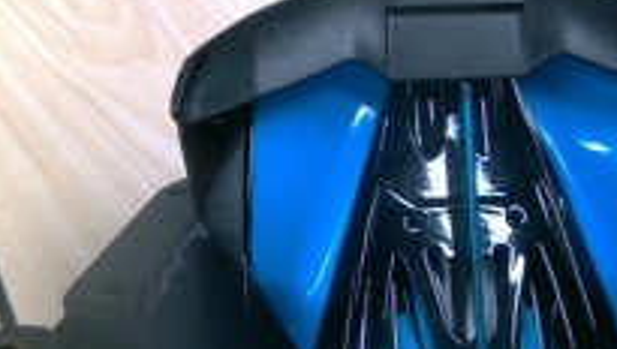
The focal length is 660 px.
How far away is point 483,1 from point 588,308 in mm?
37

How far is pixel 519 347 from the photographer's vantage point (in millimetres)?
72

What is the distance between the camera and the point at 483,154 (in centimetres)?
7.4

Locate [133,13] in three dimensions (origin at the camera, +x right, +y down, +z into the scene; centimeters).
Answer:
(-7.8, -7.3, 30.7)

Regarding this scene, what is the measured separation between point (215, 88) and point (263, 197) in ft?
0.05

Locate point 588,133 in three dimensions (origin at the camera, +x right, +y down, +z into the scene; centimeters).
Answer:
(3.2, -0.5, 7.1)

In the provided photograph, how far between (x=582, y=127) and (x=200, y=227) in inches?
1.83

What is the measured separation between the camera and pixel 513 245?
73mm

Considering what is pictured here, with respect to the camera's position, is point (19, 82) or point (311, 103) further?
point (19, 82)

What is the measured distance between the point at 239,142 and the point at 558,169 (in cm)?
3.7

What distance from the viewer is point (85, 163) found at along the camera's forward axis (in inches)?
10.47

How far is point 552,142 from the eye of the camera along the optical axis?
7.2 centimetres

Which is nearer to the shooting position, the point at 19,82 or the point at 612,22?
the point at 612,22

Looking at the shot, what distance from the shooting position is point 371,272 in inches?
3.03

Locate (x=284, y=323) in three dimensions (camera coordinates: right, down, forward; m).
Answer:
(-0.003, 0.017, 0.077)

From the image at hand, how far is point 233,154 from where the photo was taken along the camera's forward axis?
0.260 ft

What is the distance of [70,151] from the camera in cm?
27.0

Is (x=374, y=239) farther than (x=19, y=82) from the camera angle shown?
No

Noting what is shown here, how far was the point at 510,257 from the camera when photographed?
7.3cm

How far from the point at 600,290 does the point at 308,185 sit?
3.5cm

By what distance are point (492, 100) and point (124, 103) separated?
226 millimetres
